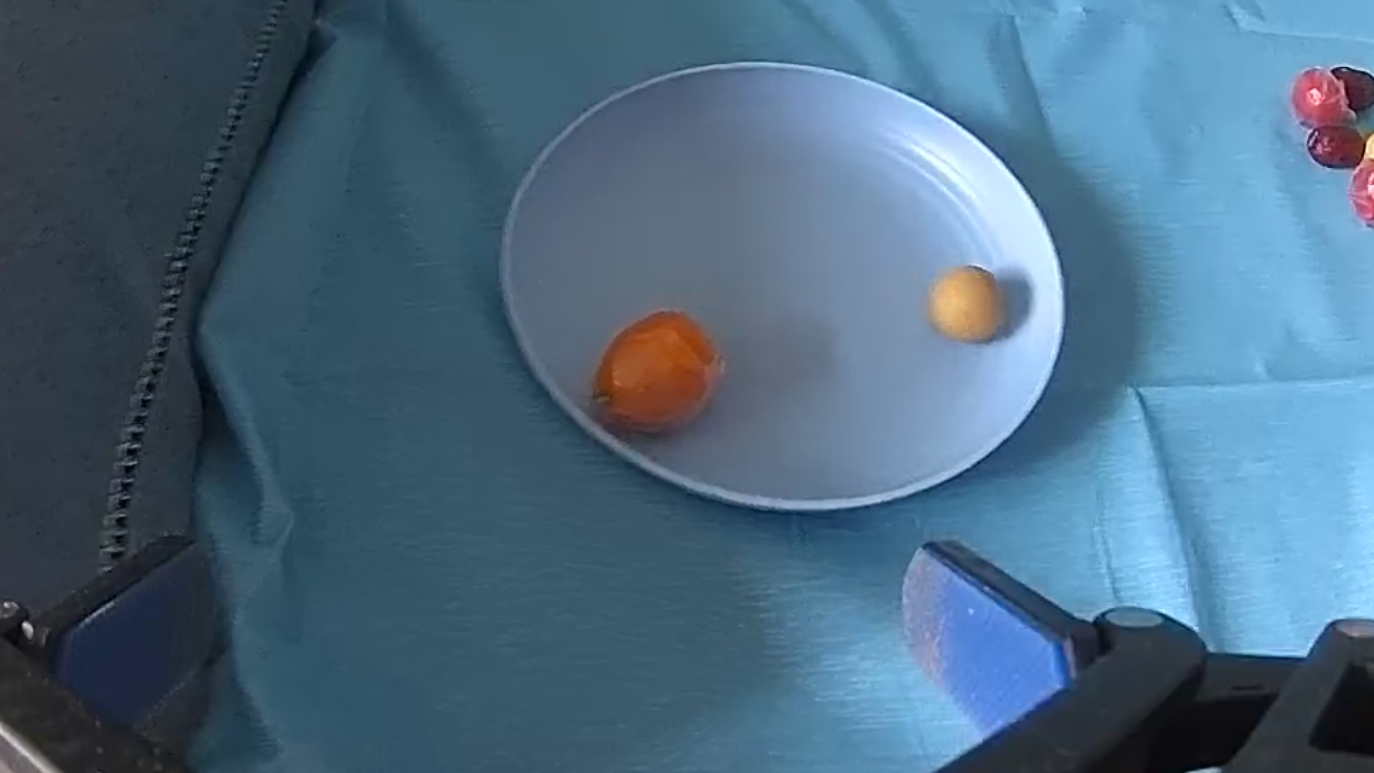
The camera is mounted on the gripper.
Prompt: At the same range, which of the orange fruit at (x=657, y=370) or the light blue plate at (x=779, y=140) would return more points to a depth camera?
Response: the light blue plate

Prompt: Which of the orange fruit at (x=657, y=370) or the light blue plate at (x=779, y=140) would a compact lightbox less easily hold for photographing?
Response: the light blue plate

Prompt: Seen from the camera, in which direction would pushing the small tan fruit at (x=964, y=305) sideways first bring it nearer to the orange fruit at (x=657, y=370): left or right?
Response: left

